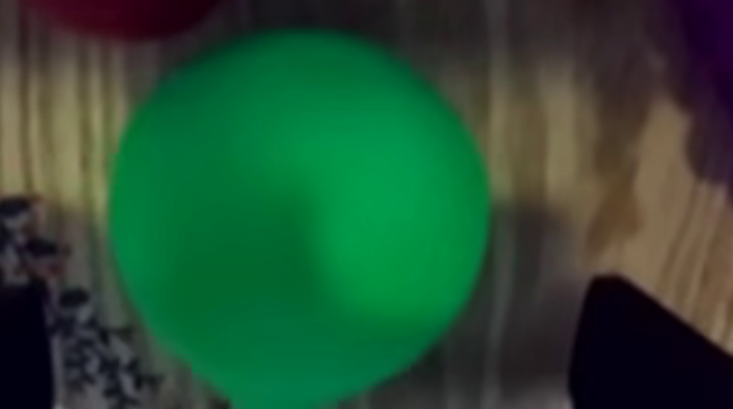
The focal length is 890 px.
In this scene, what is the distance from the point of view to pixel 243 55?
0.14 m

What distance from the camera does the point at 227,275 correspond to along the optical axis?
0.14m

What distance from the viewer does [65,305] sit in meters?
0.20

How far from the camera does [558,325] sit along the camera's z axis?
212 millimetres

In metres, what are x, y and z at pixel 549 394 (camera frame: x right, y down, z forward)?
(0.046, 0.048, 0.216)

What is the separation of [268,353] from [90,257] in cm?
6.7

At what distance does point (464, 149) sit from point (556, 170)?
0.179ft

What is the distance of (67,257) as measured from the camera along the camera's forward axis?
0.20 metres

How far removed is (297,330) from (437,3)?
0.259 ft

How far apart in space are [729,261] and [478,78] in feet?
0.27

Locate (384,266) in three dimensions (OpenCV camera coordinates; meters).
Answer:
(0.003, 0.010, 0.144)

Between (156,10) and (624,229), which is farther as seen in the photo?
(624,229)

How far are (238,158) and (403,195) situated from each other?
0.088 ft

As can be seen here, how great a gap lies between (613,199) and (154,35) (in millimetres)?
112

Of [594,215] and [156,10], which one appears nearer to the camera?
[156,10]

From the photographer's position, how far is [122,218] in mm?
149

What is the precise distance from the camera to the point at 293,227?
0.455 feet

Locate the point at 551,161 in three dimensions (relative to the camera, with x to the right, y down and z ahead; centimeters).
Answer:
(4.2, -1.0, 19.9)

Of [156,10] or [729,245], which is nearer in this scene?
[156,10]

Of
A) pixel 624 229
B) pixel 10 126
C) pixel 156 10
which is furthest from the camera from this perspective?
pixel 624 229

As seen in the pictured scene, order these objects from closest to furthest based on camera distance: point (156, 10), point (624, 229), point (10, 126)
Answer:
1. point (156, 10)
2. point (10, 126)
3. point (624, 229)

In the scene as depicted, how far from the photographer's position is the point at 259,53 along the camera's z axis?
143 mm

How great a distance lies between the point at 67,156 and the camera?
7.44 inches
